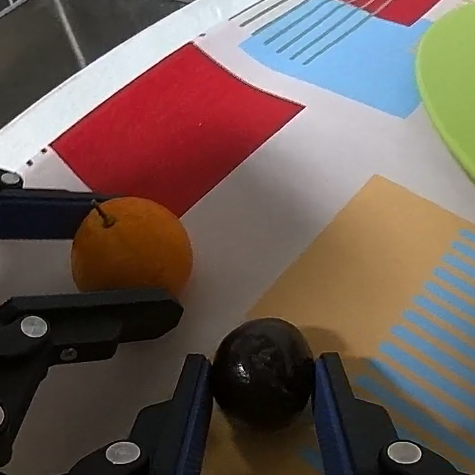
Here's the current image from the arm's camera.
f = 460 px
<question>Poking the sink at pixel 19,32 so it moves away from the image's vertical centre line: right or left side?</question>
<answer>right</answer>
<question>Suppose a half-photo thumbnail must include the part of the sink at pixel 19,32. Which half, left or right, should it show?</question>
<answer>left</answer>
